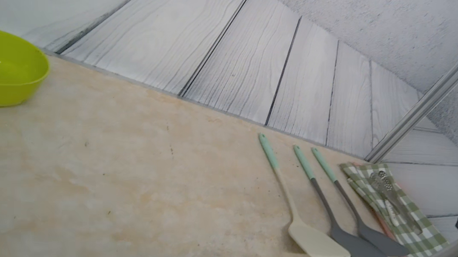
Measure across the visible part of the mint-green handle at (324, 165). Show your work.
Physical size ≈ 9.8 cm
Endpoints: (312, 147), (335, 181)
Size in pixels = √((335 - 312)² + (181 - 147)²) = 41 px
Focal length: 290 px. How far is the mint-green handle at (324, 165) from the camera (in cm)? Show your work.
Distance = focal length · physical size / size in pixels = 290 · 9.8 / 41 = 69.3 cm
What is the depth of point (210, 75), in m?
0.602
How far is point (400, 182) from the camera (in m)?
0.883
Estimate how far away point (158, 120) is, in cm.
49.5
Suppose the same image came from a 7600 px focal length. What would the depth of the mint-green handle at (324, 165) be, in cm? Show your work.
Distance = focal length · physical size / size in pixels = 7600 · 9.8 / 41 = 1816.6 cm
